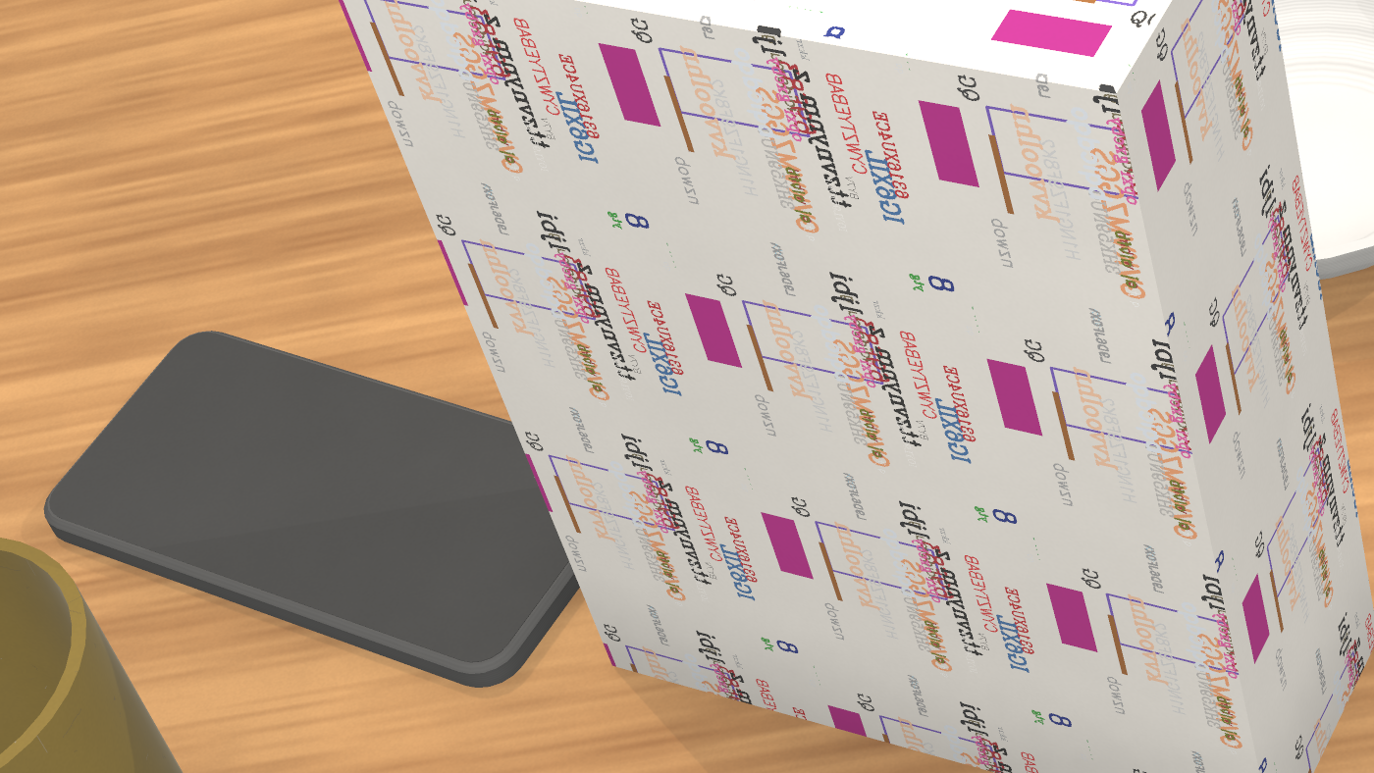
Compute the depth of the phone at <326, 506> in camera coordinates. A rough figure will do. 32in
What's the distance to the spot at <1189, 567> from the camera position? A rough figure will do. 25in
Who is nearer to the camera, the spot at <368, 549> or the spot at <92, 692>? The spot at <92, 692>
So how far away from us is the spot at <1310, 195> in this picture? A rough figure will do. 32in
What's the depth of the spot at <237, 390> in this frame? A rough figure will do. 34in
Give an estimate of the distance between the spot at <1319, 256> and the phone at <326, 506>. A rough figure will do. 9in
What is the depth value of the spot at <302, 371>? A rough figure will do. 34in
